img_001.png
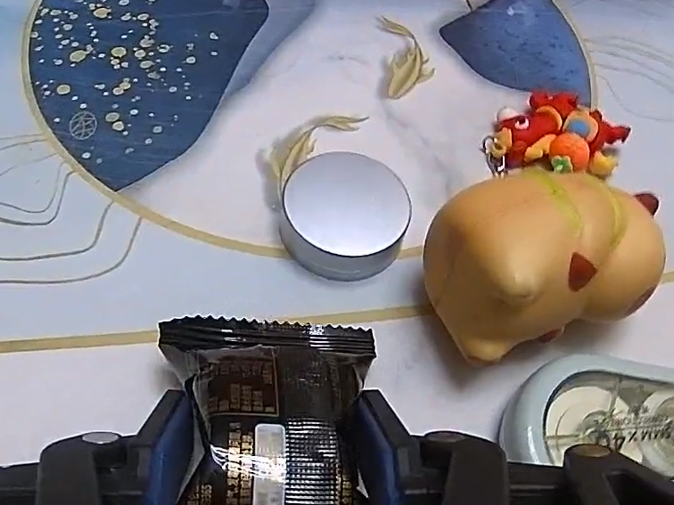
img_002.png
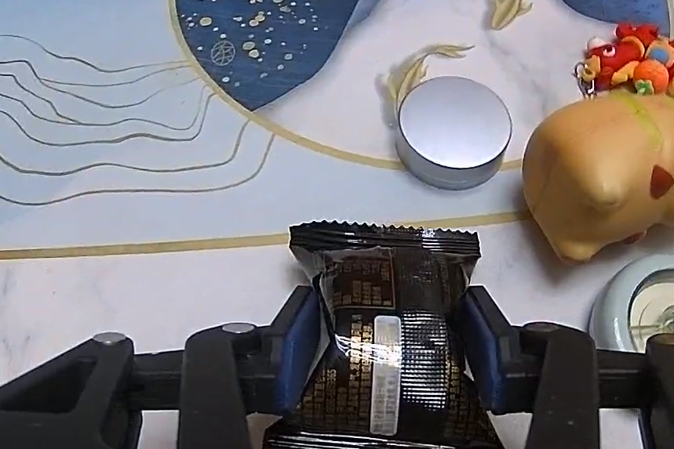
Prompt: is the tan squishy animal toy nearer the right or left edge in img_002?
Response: Right

